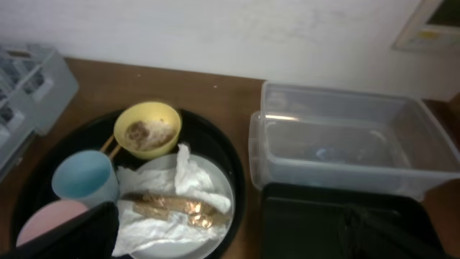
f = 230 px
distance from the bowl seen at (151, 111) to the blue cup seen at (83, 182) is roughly 181 mm
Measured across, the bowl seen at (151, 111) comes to 117 mm.
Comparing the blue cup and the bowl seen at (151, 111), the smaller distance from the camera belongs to the blue cup.
